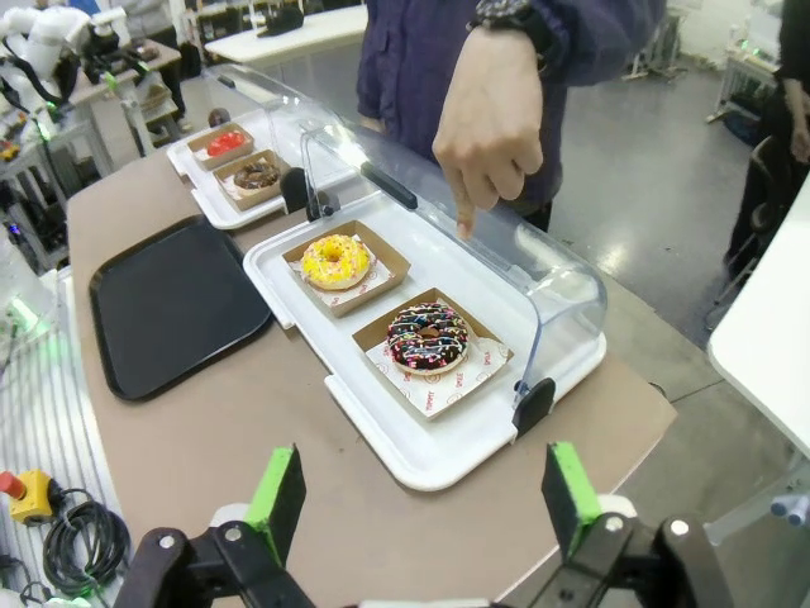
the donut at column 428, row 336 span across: 4 inches
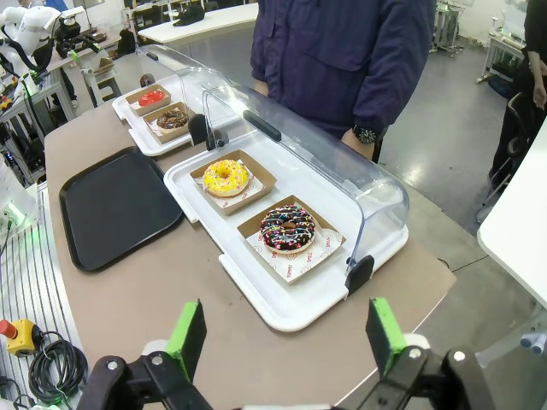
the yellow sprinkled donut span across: 4 inches
